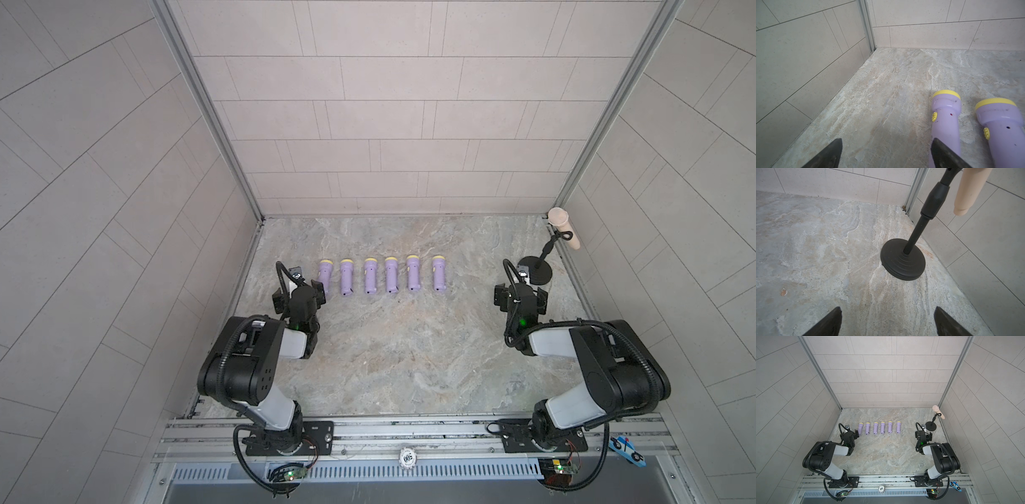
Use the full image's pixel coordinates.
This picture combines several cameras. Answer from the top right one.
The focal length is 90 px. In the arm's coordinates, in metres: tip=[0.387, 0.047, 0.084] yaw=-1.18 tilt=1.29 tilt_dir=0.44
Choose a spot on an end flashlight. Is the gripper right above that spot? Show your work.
End flashlight: at (945, 123)
Going straight down, the gripper lands at: (893, 160)
Gap right in the image ~ 0.081 m
Gap up in the image ~ 0.031 m
Image right, in the arm's axes = (cos(yaw), sin(yaw)) = (cos(-1.18), sin(-1.18)) = (0.381, -0.925)
Image up, in the arm's axes = (-sin(yaw), cos(yaw)) = (0.925, 0.381)
Move = gap right * image right + gap up * image up = 0.081 * (0.381, -0.925) + 0.031 * (0.925, 0.381) = (0.060, -0.063) m
Target = tip + move = (0.387, 0.047) + (0.060, -0.063) = (0.447, -0.016) m
Distance to move = sqrt(0.060**2 + (-0.063)**2) = 0.087 m
Lined up (within 0.02 m)? 0.087 >= 0.02, so no
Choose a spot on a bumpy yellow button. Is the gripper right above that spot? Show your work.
Bumpy yellow button: at (934, 116)
Going straight down, the gripper lands at: (893, 160)
Gap right in the image ~ 0.073 m
Gap up in the image ~ 0.049 m
Image right, in the arm's axes = (cos(yaw), sin(yaw)) = (cos(-1.18), sin(-1.18)) = (0.381, -0.925)
Image up, in the arm's axes = (-sin(yaw), cos(yaw)) = (0.925, 0.381)
Move = gap right * image right + gap up * image up = 0.073 * (0.381, -0.925) + 0.049 * (0.925, 0.381) = (0.073, -0.049) m
Target = tip + move = (0.387, 0.047) + (0.073, -0.049) = (0.460, -0.002) m
Distance to move = sqrt(0.073**2 + (-0.049)**2) = 0.088 m
Lined up (within 0.02 m)? 0.088 >= 0.02, so no
